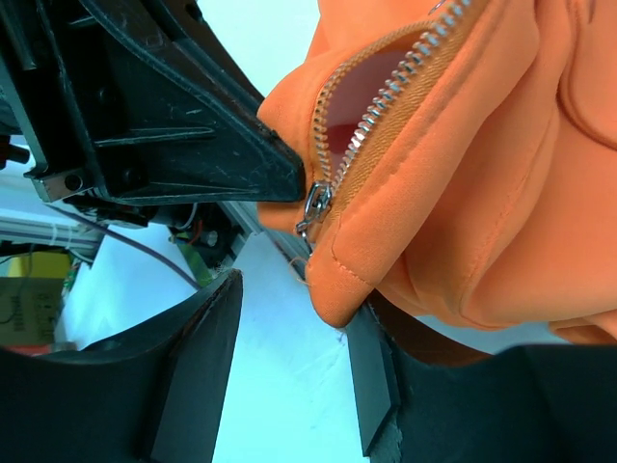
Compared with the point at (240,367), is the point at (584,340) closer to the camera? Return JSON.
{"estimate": true}
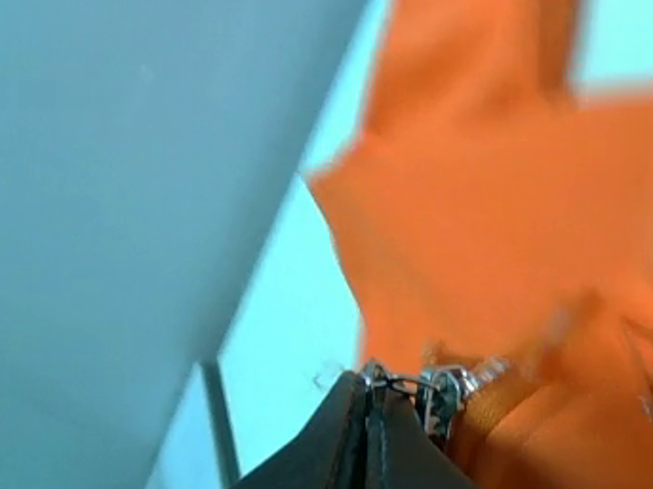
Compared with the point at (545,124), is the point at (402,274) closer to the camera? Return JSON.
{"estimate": false}
